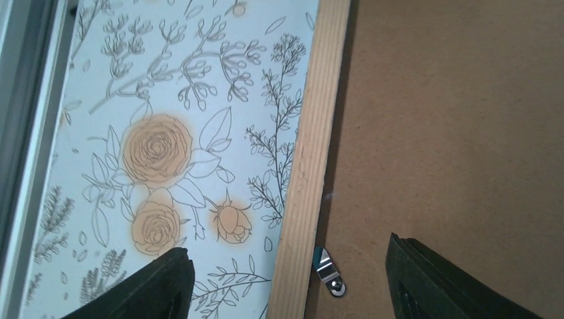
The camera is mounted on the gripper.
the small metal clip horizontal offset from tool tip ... right: 15 millimetres
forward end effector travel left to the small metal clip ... 22 millimetres
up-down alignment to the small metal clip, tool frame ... down: 23 millimetres
